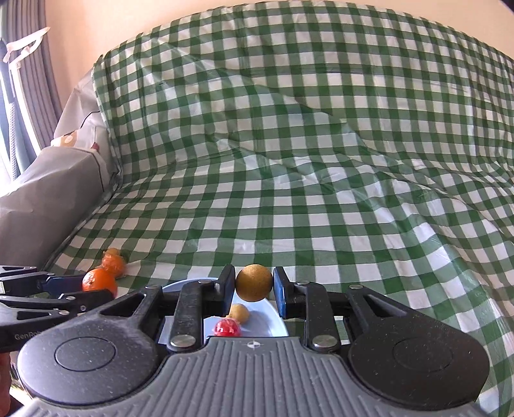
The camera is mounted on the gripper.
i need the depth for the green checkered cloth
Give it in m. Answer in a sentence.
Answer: The camera's distance to the green checkered cloth comes out to 0.521 m.
